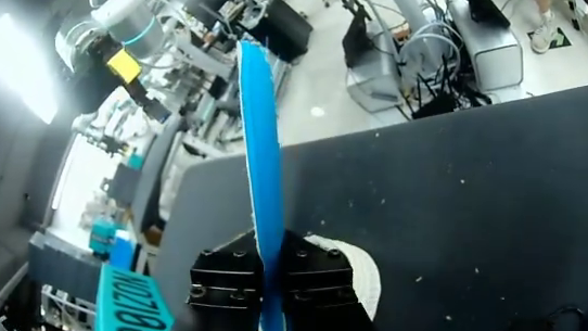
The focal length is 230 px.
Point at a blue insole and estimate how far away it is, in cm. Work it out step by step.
Pixel: (263, 154)
Edge pixels: (252, 211), (282, 208)
Apparent size = sqrt((282 - 252)^2 + (211 - 208)^2) = 30 px
Real size ≈ 1.1 cm
Depth = focal length * real size / apparent size = 230 * 1.1 / 30 = 8.4 cm
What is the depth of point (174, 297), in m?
0.381
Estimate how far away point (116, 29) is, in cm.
33.2
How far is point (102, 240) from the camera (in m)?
1.382
